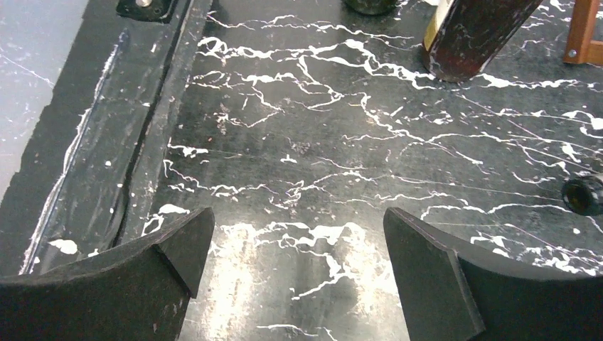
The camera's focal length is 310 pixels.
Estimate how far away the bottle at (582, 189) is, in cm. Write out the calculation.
True size ≈ 2.7 cm
Edges: (582, 176), (582, 214)
Size in pixels = 214 − 176 = 38 px
Depth = focal length × true size / size in pixels = 310 × 2.7 / 38 = 22.0 cm
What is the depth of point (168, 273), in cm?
10.1
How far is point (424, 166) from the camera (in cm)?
31.3
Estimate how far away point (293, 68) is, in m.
0.353
